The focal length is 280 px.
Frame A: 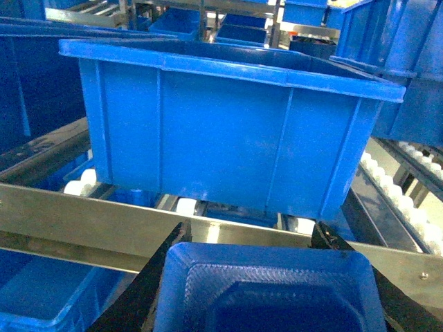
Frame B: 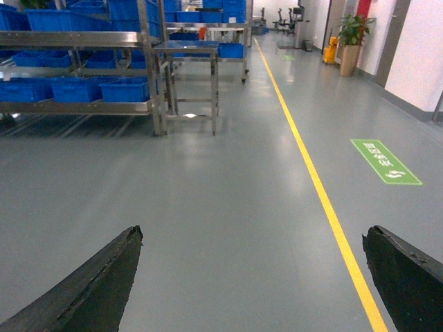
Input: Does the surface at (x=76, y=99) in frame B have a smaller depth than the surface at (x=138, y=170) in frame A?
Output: Nope.
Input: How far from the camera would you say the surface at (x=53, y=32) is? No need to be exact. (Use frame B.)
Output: 82 inches.
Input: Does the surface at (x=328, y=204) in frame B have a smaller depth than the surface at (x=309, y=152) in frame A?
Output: Nope.
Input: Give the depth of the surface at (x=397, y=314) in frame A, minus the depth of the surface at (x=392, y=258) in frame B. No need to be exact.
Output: -1 inch.
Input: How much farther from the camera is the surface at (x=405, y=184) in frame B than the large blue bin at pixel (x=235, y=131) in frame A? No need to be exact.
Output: 64 inches.
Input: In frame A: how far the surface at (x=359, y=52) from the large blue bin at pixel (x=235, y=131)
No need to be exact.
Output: 27 inches.
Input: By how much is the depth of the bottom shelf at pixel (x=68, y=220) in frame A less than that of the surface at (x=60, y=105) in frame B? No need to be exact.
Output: 82 inches.
